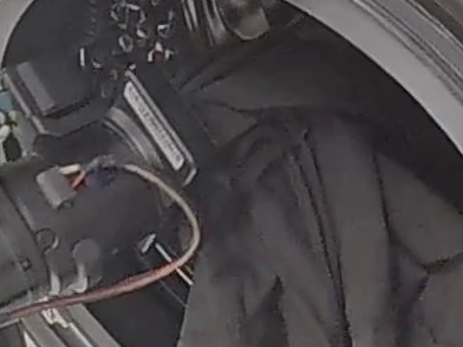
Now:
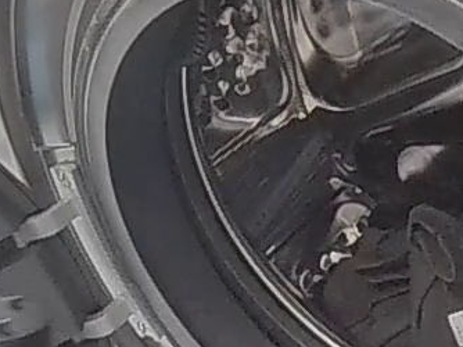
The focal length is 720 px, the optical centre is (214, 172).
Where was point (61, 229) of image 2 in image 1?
out of view
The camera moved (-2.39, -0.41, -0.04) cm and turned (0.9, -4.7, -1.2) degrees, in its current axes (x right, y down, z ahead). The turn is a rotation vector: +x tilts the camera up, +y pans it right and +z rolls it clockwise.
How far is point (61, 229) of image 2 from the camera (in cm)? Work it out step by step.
Same point in image 1: out of view, so can't triangulate
Depth ≈ 44.2 cm
